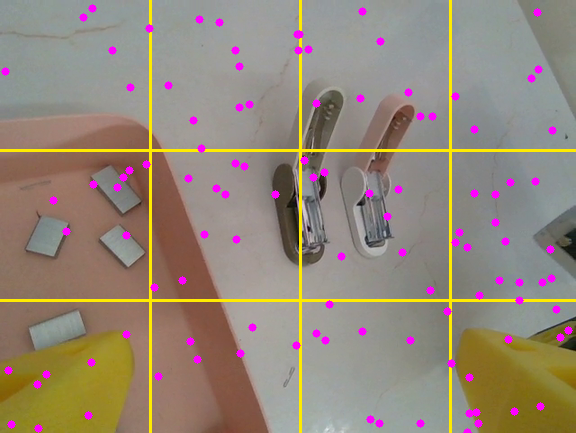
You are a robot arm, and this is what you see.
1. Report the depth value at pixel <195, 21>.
It's about 25.3 cm away.
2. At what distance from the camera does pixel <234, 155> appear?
It's roughly 23.5 cm from the lens.
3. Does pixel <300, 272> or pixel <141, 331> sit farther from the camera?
I think pixel <300, 272>.
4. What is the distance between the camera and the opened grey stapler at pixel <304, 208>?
It's about 22.5 cm away.
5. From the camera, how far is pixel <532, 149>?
Estimated at 44.4 cm.
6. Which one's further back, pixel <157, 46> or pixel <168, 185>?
Pixel <157, 46>, by depth.
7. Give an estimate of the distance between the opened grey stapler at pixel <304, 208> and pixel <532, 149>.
They're about 38.0 cm apart.
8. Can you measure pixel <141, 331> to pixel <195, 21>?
I'd say 21.1 cm.
